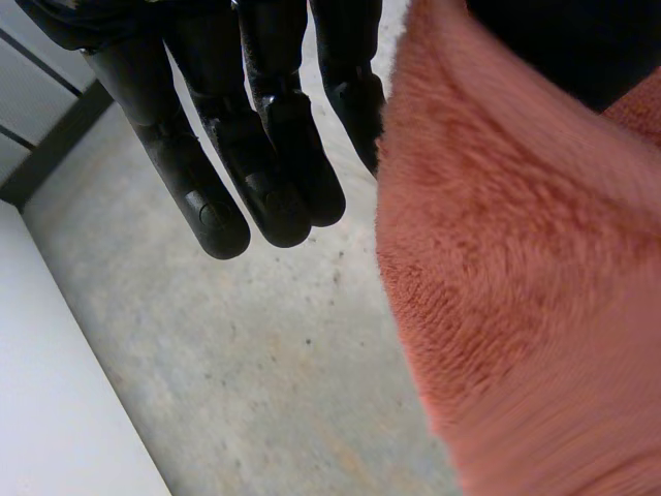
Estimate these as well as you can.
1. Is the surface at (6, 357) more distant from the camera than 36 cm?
Yep
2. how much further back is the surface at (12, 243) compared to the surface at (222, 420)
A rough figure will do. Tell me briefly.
It's 36 cm deeper.
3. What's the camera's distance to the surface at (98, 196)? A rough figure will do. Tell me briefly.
Somewhere near 103 cm.
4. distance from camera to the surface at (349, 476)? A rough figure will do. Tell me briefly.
Approximately 50 cm.
